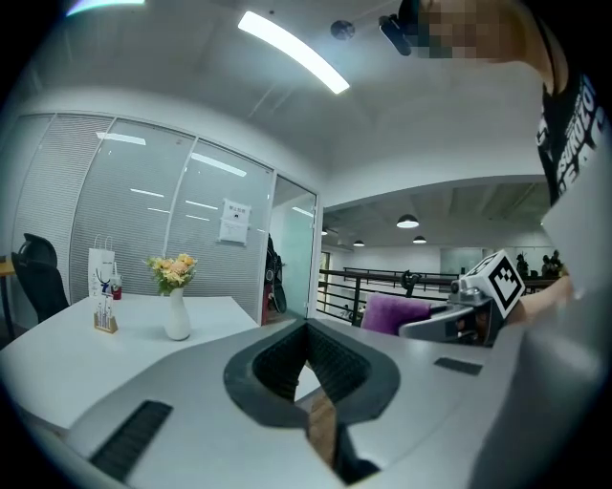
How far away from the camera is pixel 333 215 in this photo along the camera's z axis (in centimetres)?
477.6

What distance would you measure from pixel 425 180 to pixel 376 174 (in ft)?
2.51

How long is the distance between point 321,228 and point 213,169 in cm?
192.3

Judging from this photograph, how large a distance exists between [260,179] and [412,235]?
4.90 meters

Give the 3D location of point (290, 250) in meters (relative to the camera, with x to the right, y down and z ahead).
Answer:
(-0.271, 0.083, 2.435)

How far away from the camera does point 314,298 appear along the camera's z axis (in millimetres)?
2364

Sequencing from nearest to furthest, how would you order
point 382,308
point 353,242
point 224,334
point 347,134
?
point 382,308, point 224,334, point 347,134, point 353,242

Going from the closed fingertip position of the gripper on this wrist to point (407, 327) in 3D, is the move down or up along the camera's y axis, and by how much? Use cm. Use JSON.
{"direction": "down", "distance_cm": 4.0}

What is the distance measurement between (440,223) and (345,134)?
4.00 meters

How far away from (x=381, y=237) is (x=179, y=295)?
532.1 cm

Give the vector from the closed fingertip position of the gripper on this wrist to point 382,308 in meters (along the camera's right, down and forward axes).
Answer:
(0.086, 0.024, 0.049)

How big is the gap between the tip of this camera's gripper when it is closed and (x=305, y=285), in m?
2.42

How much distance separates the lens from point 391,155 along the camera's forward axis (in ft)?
6.11

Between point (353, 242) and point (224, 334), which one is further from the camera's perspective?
point (353, 242)

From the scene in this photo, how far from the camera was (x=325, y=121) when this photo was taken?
7.064 ft

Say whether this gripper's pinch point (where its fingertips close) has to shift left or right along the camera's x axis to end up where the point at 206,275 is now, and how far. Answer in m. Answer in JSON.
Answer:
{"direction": "left", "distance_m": 1.087}

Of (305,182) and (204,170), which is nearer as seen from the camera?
(204,170)

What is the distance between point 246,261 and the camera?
169.1 cm

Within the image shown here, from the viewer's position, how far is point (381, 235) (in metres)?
4.73

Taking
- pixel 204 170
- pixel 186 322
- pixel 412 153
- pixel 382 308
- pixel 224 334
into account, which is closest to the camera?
pixel 382 308

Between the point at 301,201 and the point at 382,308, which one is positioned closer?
the point at 382,308

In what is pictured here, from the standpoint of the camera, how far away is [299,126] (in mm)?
2298

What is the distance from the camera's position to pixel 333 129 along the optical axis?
230.6 cm

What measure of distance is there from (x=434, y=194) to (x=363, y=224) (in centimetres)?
254.0

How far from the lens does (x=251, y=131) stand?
1.76 meters

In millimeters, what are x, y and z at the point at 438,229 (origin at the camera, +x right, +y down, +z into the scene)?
(4325, -531, 3725)

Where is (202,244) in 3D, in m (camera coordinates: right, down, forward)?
(-1.111, -0.020, 1.350)
